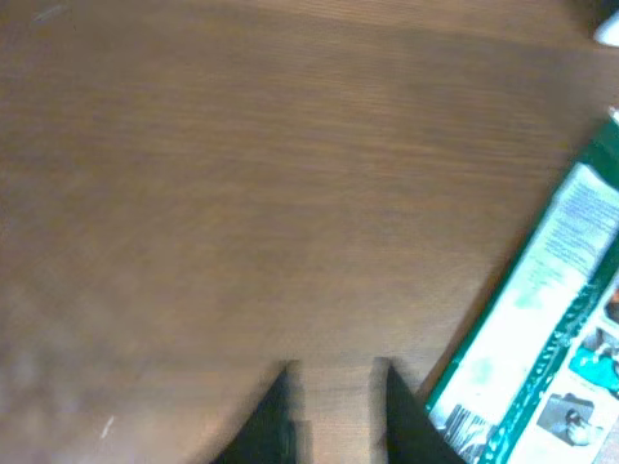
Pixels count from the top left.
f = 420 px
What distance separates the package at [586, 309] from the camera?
~11.8 in
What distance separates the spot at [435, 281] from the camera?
~11.8 in
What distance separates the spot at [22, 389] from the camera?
~11.1 in
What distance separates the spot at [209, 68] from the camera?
~11.3 in
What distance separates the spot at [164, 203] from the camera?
~11.3 in
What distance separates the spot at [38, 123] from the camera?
~11.0 in
